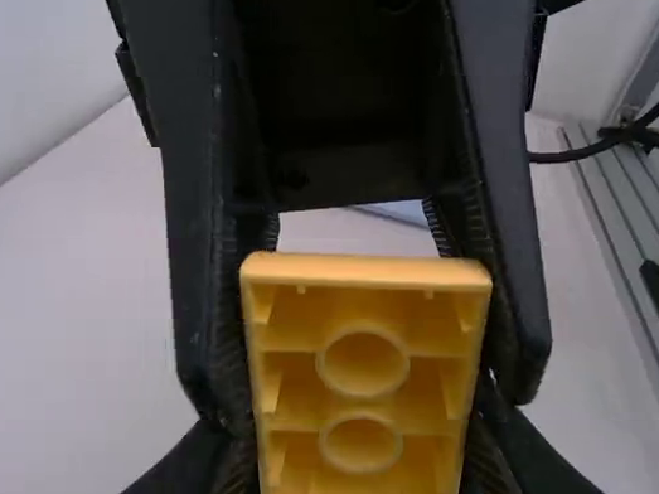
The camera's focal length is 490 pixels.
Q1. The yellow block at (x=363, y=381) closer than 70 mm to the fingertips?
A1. yes

